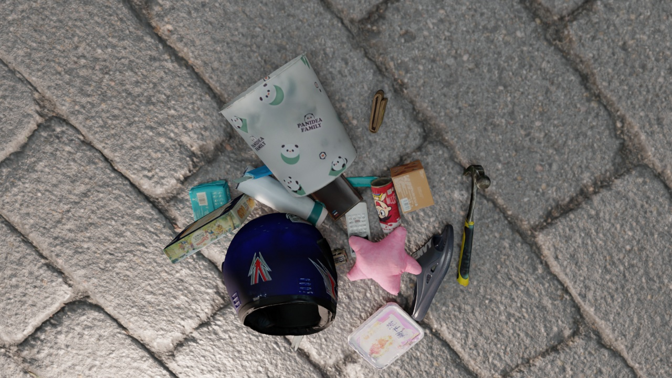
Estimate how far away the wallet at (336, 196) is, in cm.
119.2
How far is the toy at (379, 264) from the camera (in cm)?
119.9
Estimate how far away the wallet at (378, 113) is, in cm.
109.7
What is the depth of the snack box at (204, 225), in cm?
111.0
